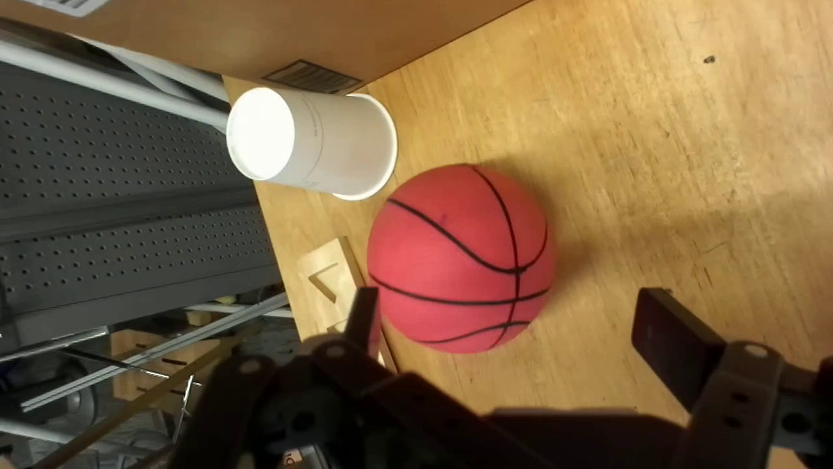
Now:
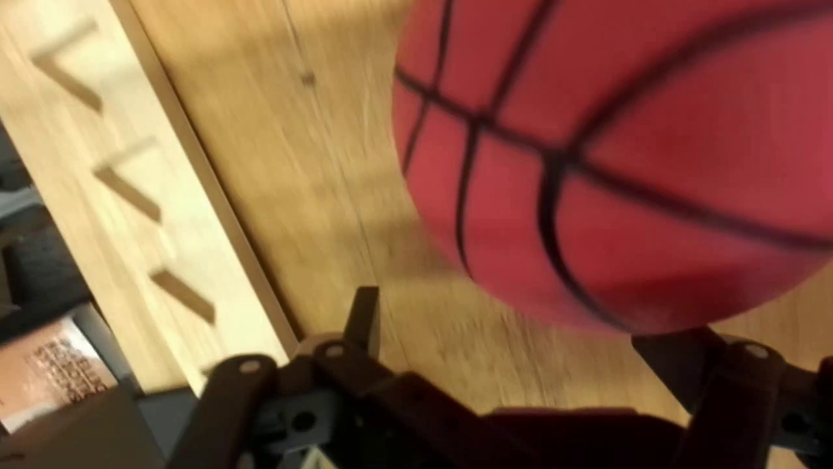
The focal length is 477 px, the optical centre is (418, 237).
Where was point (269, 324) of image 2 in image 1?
hidden
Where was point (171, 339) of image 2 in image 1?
hidden
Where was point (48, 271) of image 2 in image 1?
hidden
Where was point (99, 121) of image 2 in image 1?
[333, 303]
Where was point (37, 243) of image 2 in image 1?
[256, 344]
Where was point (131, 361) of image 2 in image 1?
hidden
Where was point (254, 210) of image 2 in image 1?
[400, 351]
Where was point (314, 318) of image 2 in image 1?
hidden
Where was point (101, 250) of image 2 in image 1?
hidden
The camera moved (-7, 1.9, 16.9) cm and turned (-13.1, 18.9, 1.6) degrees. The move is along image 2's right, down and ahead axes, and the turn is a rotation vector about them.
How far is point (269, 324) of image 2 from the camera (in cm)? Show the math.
In image 1: hidden, so can't triangulate
Estimated depth ≈ 21.0 cm
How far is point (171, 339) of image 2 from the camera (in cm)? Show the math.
In image 1: hidden, so can't triangulate
Estimated depth ≈ 21.7 cm
